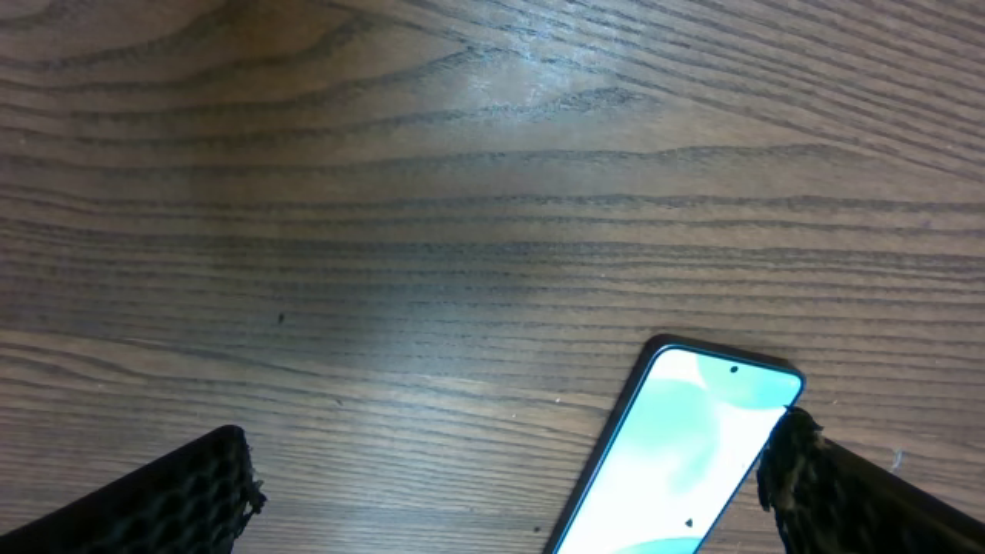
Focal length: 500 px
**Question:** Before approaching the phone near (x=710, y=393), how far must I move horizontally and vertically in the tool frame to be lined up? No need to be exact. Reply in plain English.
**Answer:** You'd move 92 mm right and 64 mm down.

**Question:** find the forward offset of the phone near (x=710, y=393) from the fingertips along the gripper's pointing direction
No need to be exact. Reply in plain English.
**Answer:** 97 mm ahead.

